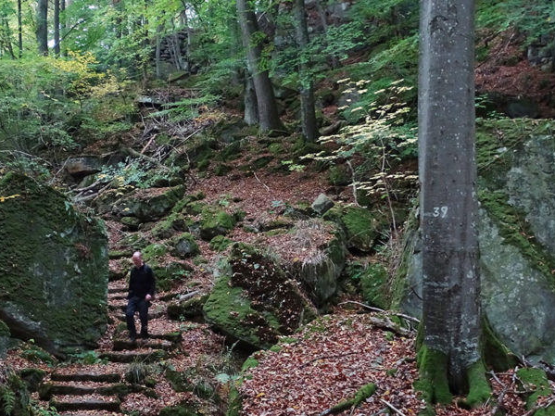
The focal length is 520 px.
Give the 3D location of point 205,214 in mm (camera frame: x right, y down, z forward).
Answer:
(-1911, 171, 13486)

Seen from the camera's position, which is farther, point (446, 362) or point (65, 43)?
point (65, 43)

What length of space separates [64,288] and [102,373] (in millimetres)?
1696

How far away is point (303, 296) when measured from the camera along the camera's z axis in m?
9.19

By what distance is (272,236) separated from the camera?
1157 centimetres

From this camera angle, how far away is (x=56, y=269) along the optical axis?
26.3ft

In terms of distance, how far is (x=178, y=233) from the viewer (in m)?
13.3

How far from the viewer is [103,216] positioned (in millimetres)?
14509

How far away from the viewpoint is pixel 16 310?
7.27m

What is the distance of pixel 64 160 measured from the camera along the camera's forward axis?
16.8 m

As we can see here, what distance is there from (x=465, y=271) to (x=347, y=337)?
2.82 meters

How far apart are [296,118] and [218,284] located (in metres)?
11.0

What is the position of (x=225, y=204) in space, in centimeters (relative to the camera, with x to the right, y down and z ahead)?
(-144, -10, 1418)

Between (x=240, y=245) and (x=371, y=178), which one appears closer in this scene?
(x=240, y=245)

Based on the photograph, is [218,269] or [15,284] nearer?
[15,284]

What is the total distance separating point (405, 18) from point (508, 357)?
16.1 meters

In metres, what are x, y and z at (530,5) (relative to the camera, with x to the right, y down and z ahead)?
(5.56, -4.49, 11.93)

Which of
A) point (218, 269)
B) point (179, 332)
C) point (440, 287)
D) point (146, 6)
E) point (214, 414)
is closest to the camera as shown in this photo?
point (440, 287)

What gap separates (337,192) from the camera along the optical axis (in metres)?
14.1

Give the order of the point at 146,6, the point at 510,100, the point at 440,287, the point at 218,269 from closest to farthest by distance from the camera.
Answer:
the point at 440,287 → the point at 218,269 → the point at 510,100 → the point at 146,6

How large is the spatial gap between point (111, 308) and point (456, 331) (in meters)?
6.86

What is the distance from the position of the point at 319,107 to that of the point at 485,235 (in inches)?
501

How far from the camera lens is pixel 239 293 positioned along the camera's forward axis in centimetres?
901
